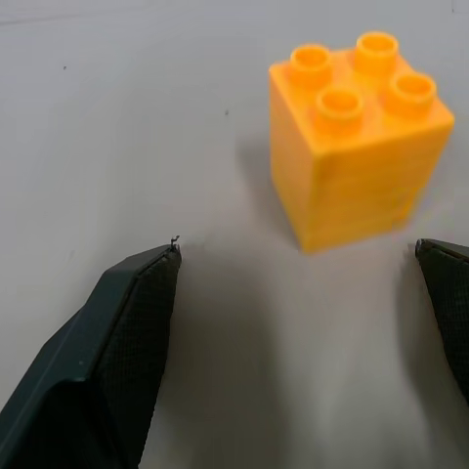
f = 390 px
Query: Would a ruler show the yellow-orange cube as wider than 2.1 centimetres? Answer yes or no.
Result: Yes.
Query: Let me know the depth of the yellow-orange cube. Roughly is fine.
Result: About 7 centimetres from the camera.
